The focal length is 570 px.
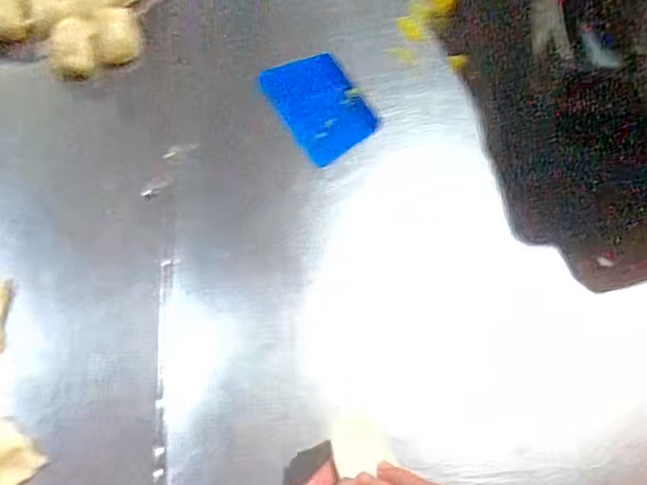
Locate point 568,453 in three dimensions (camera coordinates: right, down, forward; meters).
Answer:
(0.226, 0.195, 0.524)

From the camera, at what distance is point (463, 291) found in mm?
571

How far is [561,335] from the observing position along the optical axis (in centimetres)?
55.7

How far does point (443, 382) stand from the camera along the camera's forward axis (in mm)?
548

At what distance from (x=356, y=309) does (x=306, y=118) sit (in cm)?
20.9

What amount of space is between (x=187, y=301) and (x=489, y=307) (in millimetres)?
297

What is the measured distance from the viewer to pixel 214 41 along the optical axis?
611 mm

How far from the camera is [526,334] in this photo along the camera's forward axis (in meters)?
0.560

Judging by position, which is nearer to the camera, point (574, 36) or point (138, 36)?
point (574, 36)

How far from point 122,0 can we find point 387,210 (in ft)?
1.236

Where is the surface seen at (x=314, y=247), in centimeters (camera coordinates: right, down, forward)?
(-0.9, 0.6, 57.7)

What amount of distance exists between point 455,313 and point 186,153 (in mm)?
314

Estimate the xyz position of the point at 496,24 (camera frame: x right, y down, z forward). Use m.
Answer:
(0.186, -0.235, 0.613)

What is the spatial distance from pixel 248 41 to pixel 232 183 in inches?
6.58

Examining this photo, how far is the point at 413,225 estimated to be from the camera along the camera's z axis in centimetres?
59.2

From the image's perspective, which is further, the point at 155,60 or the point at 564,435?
the point at 155,60

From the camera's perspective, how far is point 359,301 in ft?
1.859

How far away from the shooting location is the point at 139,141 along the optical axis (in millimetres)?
582

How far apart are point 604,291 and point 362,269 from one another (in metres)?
0.235

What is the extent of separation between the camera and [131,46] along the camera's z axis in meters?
0.610
